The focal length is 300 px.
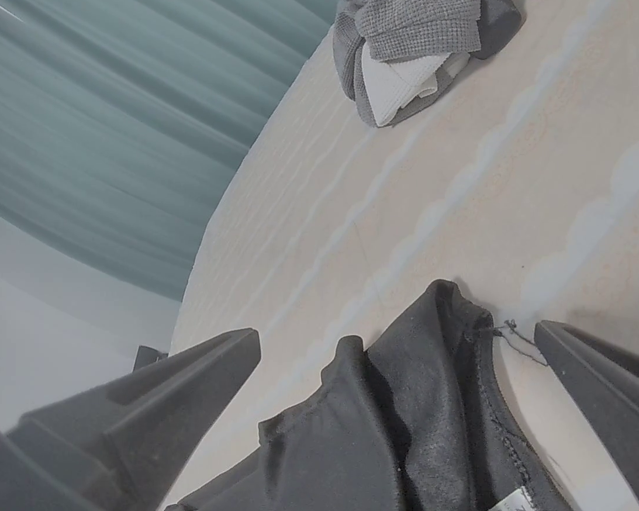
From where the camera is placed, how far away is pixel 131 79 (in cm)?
129.0

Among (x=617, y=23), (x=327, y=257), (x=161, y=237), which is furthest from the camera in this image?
(x=161, y=237)

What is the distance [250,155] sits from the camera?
44.43 inches

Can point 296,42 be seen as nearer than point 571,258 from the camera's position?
No

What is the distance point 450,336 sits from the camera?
0.124m

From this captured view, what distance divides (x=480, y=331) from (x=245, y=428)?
29.1cm

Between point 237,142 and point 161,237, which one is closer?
point 237,142

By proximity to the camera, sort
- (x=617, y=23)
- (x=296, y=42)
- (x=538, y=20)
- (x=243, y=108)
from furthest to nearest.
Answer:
(x=243, y=108) > (x=296, y=42) > (x=538, y=20) > (x=617, y=23)

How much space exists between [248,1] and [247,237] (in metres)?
1.158

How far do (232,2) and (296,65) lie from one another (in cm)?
42.2

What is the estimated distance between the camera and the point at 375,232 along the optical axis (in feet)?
0.723

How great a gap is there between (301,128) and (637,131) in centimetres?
55.0

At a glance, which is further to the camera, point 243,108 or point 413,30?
point 243,108

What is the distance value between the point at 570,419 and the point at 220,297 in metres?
0.606

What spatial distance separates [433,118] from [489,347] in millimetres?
164

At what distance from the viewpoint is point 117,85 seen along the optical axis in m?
1.309

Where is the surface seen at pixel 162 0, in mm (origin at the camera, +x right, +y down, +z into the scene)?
(-792, -1070, 1021)

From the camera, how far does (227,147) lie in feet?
5.214

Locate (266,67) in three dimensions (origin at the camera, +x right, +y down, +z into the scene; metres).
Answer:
(-0.287, -0.865, 1.274)

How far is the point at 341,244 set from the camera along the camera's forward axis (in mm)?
258

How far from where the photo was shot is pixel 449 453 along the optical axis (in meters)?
0.103

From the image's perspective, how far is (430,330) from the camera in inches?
5.02

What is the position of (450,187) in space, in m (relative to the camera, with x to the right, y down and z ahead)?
(0.077, -0.038, 0.164)
